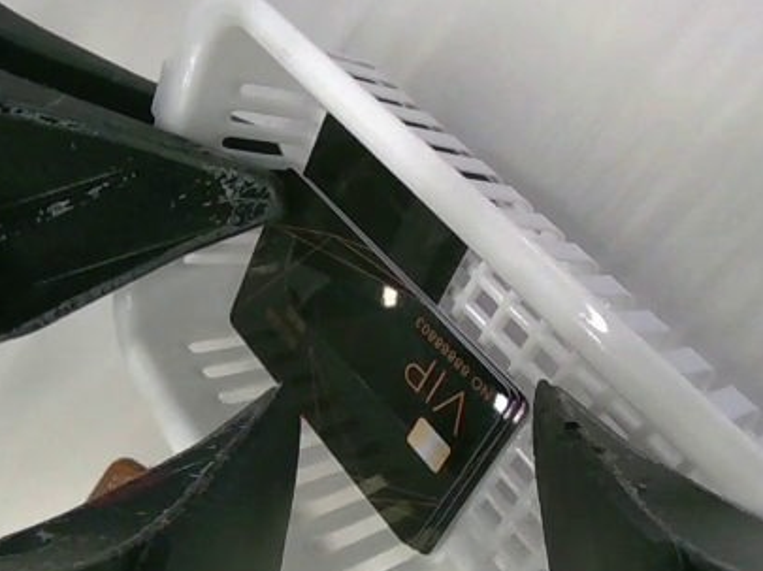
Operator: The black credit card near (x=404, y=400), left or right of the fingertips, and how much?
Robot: Left 0.3 cm.
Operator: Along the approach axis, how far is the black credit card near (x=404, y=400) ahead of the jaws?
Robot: 1.3 cm.
